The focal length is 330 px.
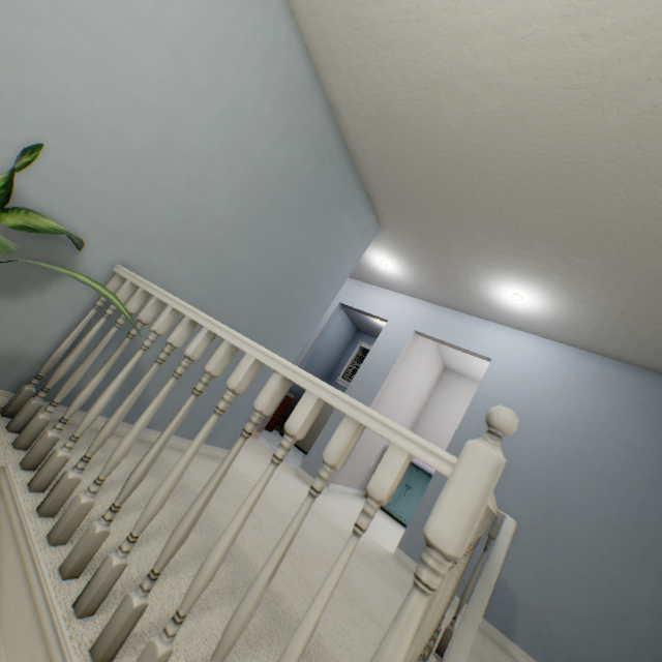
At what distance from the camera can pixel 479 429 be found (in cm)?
317

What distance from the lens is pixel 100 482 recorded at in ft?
3.40

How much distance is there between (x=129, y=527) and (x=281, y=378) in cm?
94

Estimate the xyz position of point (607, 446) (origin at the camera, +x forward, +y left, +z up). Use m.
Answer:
(2.73, -2.28, -0.95)

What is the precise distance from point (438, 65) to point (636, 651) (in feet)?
12.5

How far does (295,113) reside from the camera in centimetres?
210

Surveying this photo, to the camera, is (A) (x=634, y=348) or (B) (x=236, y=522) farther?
(A) (x=634, y=348)

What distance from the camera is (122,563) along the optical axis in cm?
87

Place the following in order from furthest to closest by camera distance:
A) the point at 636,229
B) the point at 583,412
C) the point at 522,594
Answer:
1. the point at 583,412
2. the point at 522,594
3. the point at 636,229

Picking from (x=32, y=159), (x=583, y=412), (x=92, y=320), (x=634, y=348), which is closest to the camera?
(x=32, y=159)

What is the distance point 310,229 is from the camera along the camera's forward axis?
8.34 feet

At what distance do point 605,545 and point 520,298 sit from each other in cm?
198

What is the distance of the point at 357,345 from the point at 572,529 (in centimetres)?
460

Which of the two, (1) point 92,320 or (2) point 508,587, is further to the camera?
(2) point 508,587

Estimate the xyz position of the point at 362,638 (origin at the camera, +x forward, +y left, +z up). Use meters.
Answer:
(1.48, -0.14, -1.38)

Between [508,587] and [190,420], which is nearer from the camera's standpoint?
[190,420]

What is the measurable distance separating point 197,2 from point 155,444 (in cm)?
193

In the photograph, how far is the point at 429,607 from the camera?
0.79m

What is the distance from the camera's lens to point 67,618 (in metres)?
0.81

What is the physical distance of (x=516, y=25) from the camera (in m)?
1.38

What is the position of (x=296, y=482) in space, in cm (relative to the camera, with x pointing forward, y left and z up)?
(334, 35, -153)

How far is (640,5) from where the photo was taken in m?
1.16

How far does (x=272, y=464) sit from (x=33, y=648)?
0.72 meters
